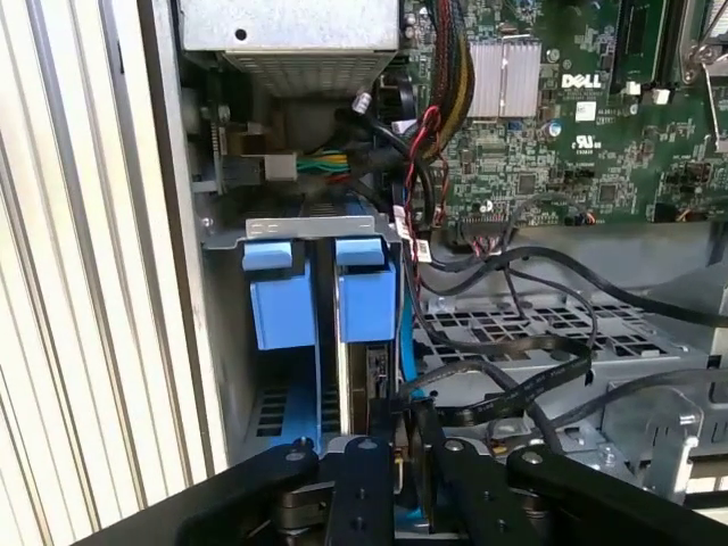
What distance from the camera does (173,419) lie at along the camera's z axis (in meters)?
0.159

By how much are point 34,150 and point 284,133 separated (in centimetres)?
16.2

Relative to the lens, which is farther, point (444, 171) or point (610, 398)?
point (444, 171)

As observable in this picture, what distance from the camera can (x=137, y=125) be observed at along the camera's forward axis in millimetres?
128

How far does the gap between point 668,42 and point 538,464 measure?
29.7 centimetres

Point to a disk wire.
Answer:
(499, 398)

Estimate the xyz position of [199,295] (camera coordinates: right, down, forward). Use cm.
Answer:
(-5.3, 0.5, 14.7)

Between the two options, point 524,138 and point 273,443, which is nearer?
point 273,443

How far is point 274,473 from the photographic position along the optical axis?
9.8 cm

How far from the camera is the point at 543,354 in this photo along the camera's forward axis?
0.258 metres

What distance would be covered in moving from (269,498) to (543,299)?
11.28 inches

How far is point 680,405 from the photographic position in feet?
0.656

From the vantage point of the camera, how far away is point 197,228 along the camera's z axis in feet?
0.468

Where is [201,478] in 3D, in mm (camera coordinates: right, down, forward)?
(-61, 75, 169)

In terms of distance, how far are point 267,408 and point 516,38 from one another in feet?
0.861

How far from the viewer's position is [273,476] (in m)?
0.097

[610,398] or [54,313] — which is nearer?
[54,313]

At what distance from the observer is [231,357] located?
196 millimetres
